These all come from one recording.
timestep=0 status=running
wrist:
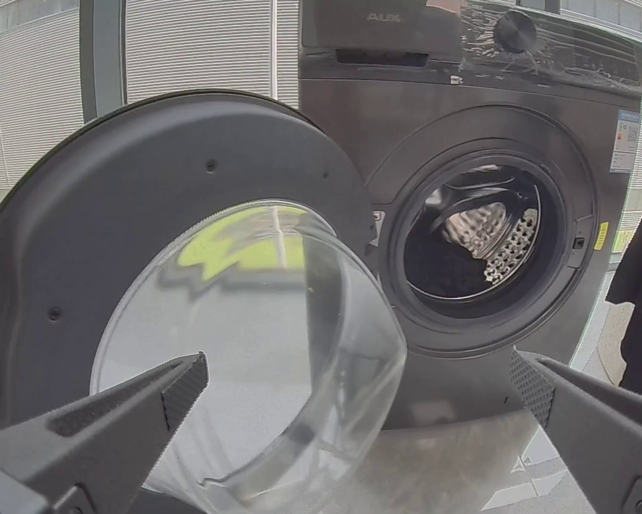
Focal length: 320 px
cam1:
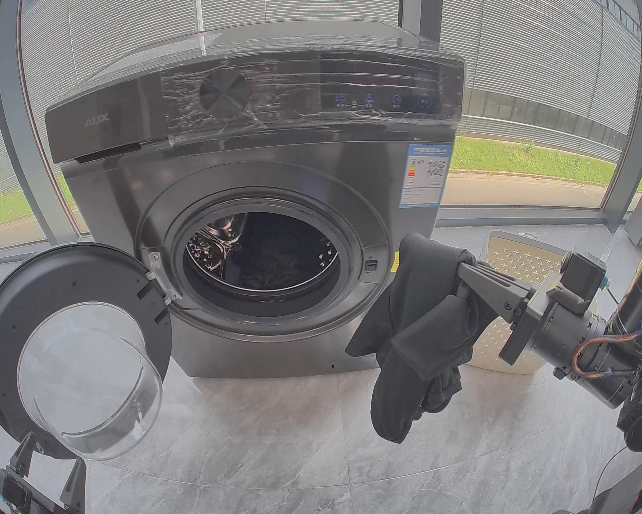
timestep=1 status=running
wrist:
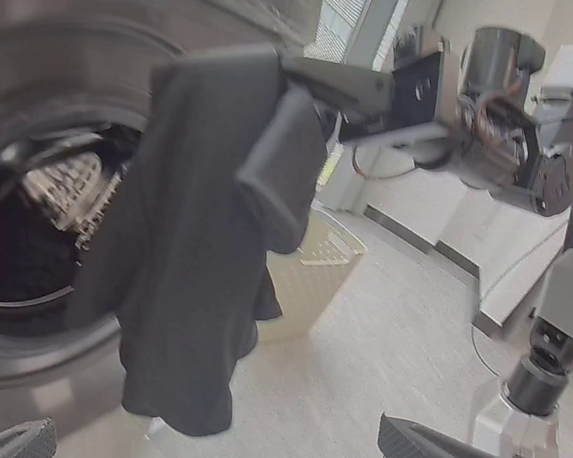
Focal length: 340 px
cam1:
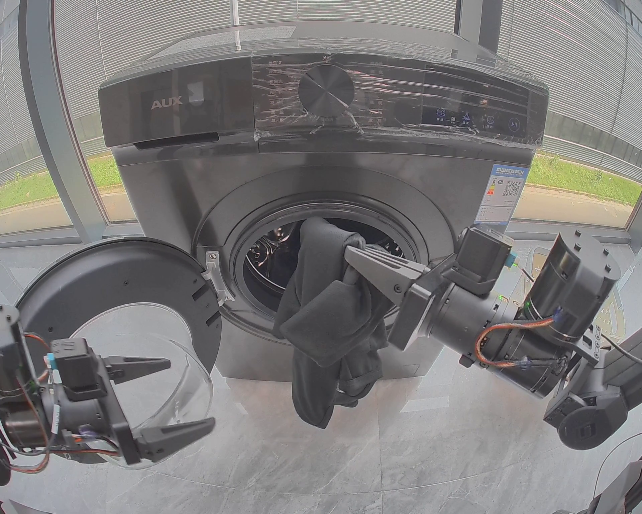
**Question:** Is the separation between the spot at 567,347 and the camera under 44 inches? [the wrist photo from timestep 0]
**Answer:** yes

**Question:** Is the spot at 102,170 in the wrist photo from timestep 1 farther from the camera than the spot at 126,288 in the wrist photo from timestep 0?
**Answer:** yes

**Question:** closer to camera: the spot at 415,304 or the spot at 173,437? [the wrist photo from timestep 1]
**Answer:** spot at 173,437

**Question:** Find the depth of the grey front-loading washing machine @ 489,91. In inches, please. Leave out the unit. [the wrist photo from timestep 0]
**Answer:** 14.3

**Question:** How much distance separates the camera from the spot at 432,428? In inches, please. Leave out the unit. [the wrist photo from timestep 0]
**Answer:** 27.3

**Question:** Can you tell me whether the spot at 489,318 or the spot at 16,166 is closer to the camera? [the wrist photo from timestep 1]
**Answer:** spot at 16,166

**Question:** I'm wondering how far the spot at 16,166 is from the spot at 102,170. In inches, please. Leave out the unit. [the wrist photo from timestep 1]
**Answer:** 7.5

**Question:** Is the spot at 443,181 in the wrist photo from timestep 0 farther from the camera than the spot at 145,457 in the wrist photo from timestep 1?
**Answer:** no

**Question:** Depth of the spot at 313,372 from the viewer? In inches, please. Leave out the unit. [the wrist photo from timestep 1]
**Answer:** 39.1

